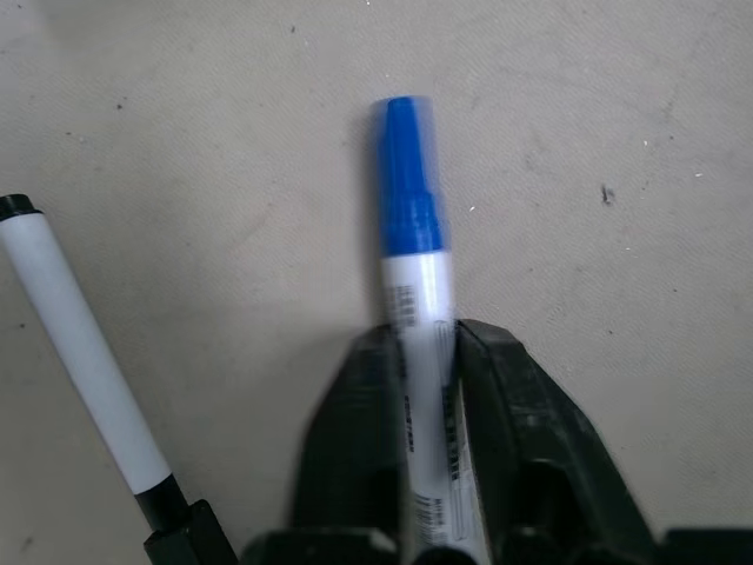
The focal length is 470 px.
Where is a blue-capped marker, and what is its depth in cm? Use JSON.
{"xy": [417, 270], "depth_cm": 9.6}
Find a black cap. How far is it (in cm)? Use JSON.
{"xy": [14, 205], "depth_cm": 10.1}
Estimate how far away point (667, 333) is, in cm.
11.7
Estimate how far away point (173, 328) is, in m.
0.111
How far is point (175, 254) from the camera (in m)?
0.109
